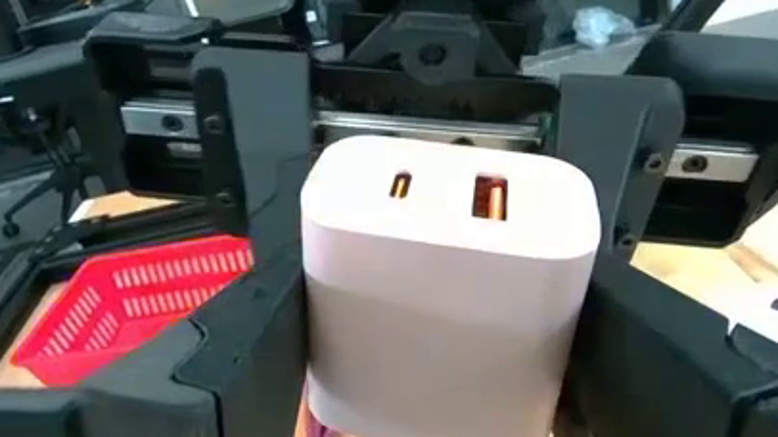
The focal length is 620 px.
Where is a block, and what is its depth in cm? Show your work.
Location: (447, 290)
Opposite edges: (307, 282), (577, 318)
Span in pixels = √((577 − 307)² + (318 − 282)²) = 272 px
Actual span ≈ 3.8 cm
Depth = focal length × actual span / span in pixels = 620 × 3.8 / 272 = 8.7 cm
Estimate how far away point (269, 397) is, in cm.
7.4
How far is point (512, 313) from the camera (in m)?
0.09
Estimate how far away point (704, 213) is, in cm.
17.9
